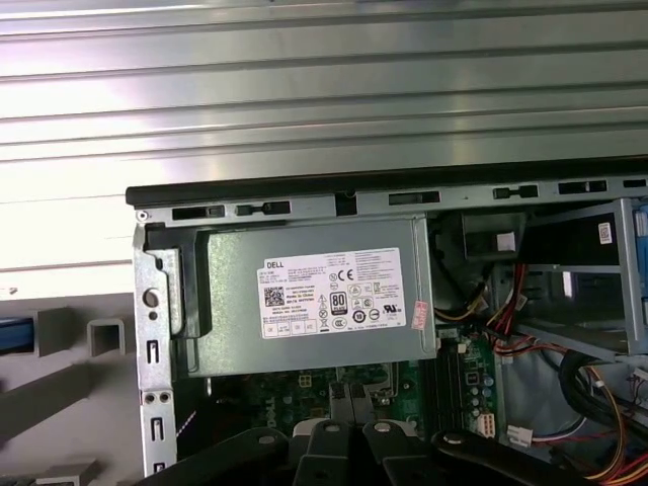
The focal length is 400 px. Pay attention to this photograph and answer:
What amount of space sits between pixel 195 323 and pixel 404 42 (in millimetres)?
333

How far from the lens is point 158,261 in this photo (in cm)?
20.0

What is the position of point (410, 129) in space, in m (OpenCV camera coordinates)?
(0.083, -0.115, 0.384)

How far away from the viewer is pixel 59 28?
0.38m

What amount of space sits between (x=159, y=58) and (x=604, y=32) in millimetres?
438

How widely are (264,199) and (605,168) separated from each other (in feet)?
0.60

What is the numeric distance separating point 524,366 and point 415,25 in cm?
34.2

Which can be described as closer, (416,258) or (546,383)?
(416,258)

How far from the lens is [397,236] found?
0.714 ft

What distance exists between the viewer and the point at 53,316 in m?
0.34

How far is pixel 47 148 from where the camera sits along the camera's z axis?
1.223ft

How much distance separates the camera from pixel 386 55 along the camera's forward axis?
38.6cm

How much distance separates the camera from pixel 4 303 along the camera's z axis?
1.192ft

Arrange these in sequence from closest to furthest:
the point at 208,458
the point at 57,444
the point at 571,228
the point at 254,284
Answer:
the point at 208,458
the point at 254,284
the point at 571,228
the point at 57,444

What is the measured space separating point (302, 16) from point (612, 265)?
13.31 inches

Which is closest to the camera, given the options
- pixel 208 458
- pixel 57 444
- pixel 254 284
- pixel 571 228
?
pixel 208 458

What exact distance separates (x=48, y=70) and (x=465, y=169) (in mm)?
396

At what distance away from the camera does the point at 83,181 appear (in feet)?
1.22

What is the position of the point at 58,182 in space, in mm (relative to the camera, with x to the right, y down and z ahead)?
(-249, -62, 372)

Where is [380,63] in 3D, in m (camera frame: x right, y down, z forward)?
(0.054, -0.179, 0.385)

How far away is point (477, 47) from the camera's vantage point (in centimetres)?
38.9

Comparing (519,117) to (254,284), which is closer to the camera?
(254,284)
